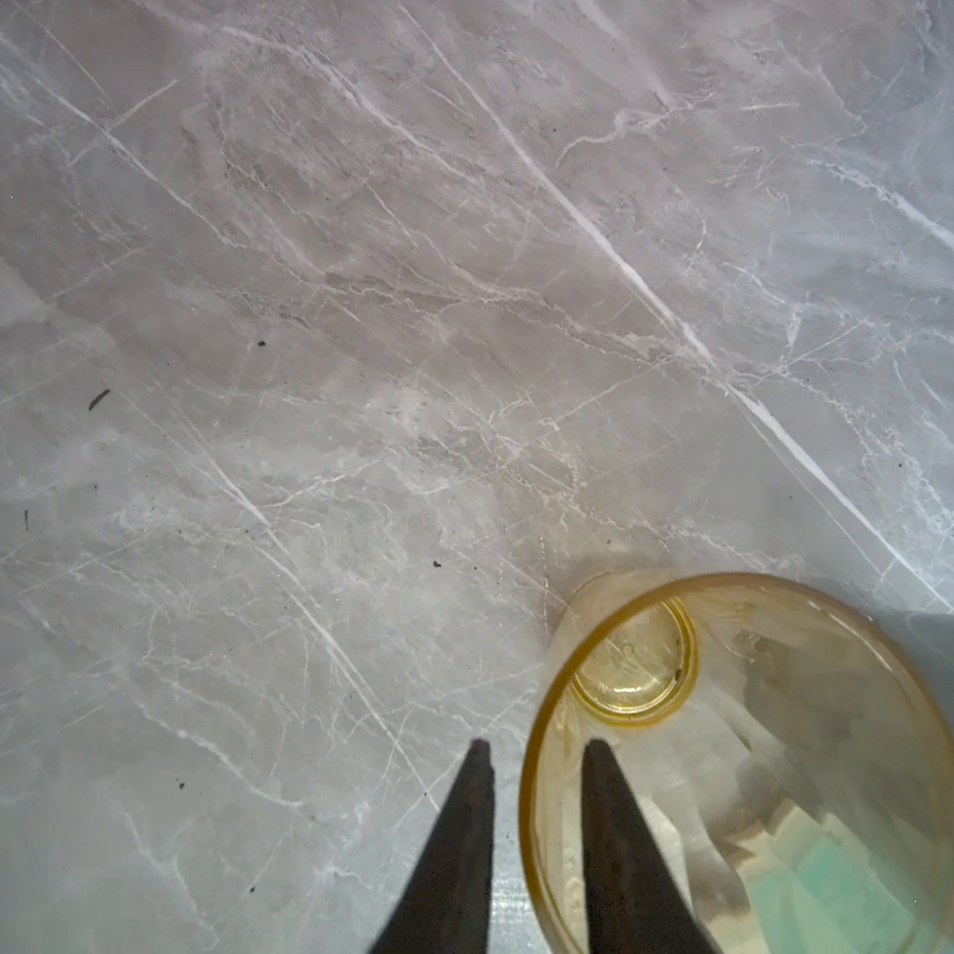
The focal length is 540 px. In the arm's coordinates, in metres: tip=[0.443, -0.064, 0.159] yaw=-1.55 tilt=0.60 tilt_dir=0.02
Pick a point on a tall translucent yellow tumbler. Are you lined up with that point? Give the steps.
Tall translucent yellow tumbler: at (677, 673)
Where the gripper would land if lowered straight down: (534, 764)
Error right in the image ≈ 0.063 m
Error up in the image ≈ -0.015 m (as if seen from straight overhead; perspective puts the point's pixel above the landing spot)
Image right, in the arm's axes = (cos(yaw), sin(yaw)) = (cos(-1.55), sin(-1.55)) = (0.021, -1.000)
Image up, in the arm's axes = (-sin(yaw), cos(yaw)) = (1.000, 0.021)
Move = error right * image right + error up * image up = 0.063 * (0.021, -1.000) + (-0.015) * (1.000, 0.021) = (-0.014, -0.063) m
New position = tip + move = (0.443, -0.064) + (-0.014, -0.063) = (0.429, -0.127) m
Length of the move = sqrt((-0.014)^2 + (-0.063)^2) = 0.065 m
Lined up (within 0.02 m)? 0.065 >= 0.02, so no
